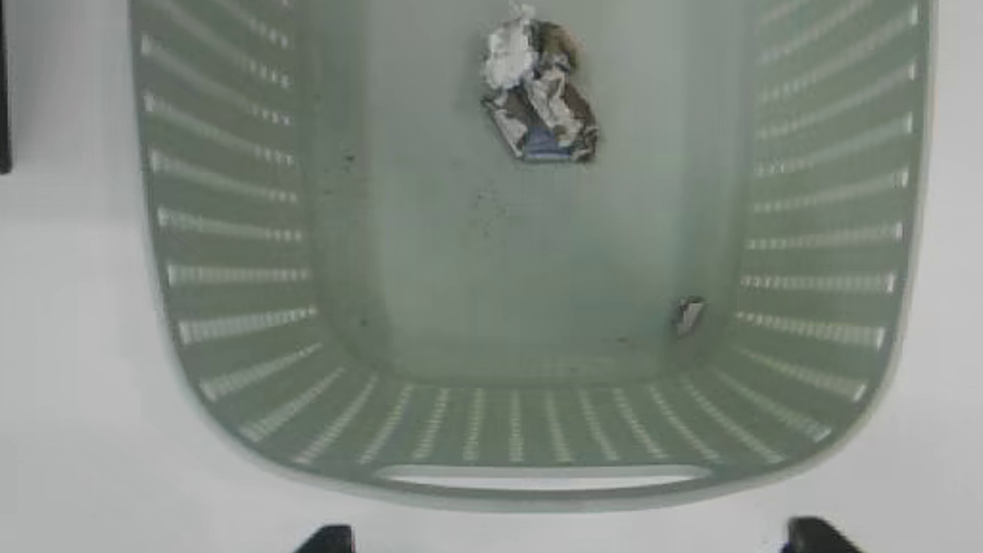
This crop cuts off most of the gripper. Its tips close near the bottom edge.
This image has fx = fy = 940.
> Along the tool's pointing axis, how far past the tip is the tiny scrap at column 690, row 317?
0.156 metres
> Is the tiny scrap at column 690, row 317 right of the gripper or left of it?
Right
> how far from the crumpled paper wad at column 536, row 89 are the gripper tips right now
0.167 metres
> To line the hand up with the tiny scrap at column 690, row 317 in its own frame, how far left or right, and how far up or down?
Right: 0.040 metres / down: 0.032 metres
